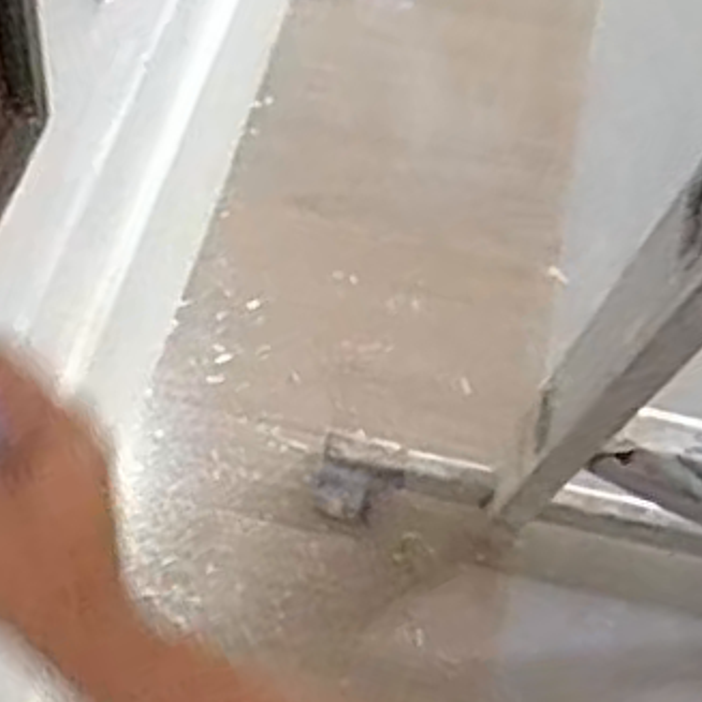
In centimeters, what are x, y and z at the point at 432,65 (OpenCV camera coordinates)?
(7.4, -26.6, 120.1)

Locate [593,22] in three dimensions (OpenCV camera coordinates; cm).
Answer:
(23.3, -31.9, 127.0)

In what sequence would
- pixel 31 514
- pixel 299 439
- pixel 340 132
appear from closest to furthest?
pixel 31 514, pixel 299 439, pixel 340 132

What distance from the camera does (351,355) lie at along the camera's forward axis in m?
1.033

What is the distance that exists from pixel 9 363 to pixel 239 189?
639mm

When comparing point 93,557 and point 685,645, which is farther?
point 685,645

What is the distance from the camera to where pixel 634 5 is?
4.291ft

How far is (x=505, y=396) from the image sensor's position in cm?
101.6

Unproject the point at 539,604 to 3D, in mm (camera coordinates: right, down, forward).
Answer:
(127, 173, 896)

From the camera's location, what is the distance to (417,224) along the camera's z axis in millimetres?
1102

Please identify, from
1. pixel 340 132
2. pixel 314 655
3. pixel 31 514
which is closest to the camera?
pixel 31 514

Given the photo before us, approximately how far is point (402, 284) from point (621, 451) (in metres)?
0.378

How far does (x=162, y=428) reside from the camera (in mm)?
973

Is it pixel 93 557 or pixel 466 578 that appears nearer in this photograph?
pixel 93 557

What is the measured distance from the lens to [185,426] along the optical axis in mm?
975

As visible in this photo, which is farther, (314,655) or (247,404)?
(247,404)

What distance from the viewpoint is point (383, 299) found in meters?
1.061

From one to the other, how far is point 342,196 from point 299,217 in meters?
0.045

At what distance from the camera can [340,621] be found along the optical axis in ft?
2.954

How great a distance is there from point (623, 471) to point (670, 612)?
21.2cm

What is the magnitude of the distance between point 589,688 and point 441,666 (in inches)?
3.85

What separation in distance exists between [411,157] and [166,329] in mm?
280

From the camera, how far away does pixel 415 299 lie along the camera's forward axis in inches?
41.79
